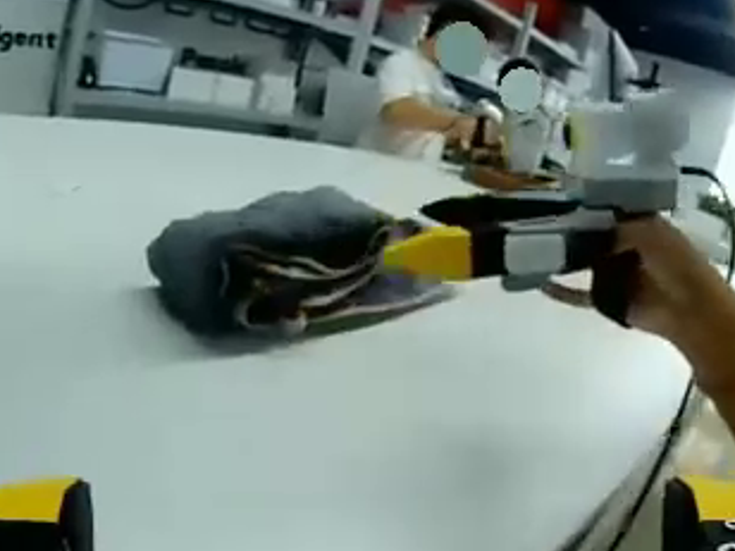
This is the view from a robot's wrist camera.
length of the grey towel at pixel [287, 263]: 0.18 meters.
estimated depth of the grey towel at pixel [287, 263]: 0.34 meters.
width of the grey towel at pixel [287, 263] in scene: 0.10 meters.
